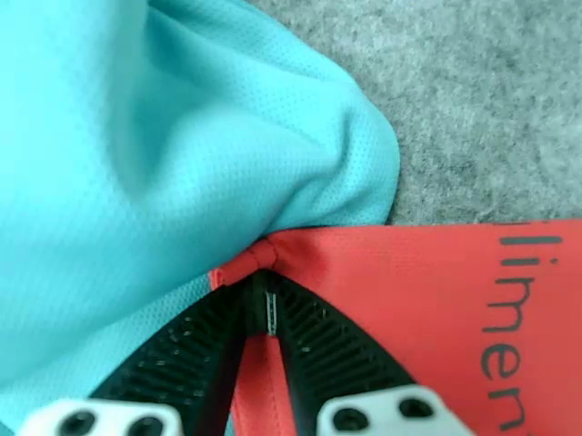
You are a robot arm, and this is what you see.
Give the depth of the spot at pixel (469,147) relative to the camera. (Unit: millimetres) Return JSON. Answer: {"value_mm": 135}
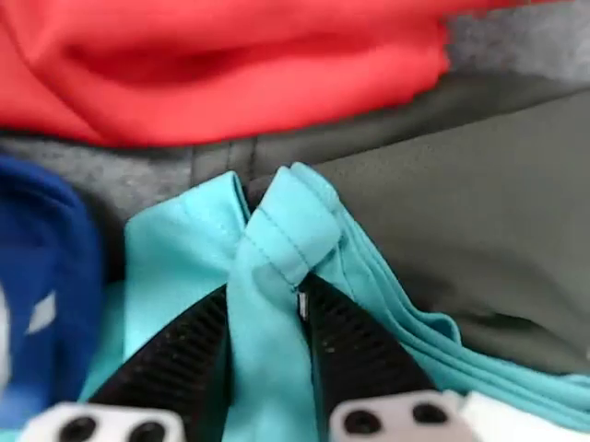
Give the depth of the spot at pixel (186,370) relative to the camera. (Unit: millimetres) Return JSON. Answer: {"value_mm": 89}
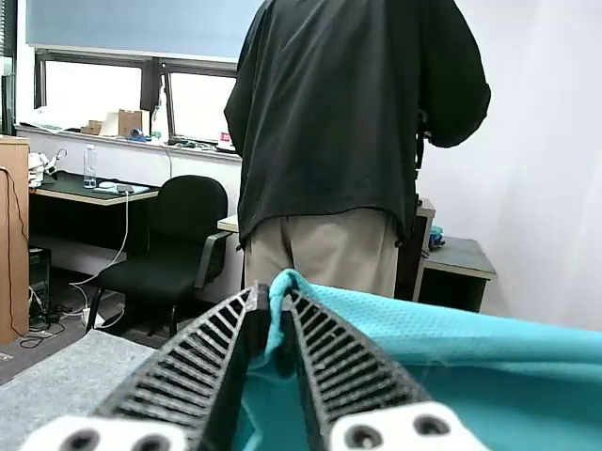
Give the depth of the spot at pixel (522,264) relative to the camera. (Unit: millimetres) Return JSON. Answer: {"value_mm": 1758}
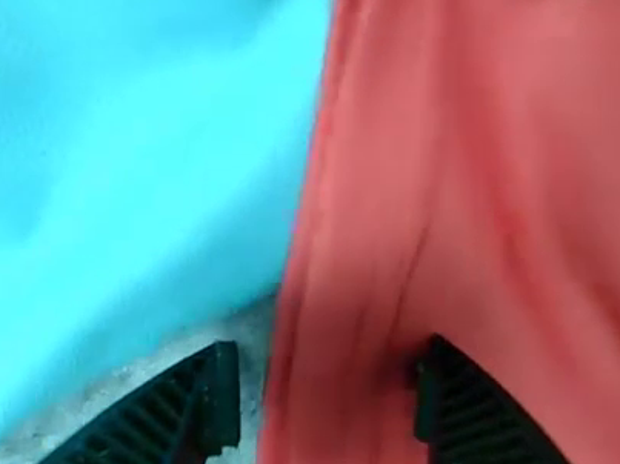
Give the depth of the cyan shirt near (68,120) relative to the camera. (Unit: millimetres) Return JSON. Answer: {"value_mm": 120}
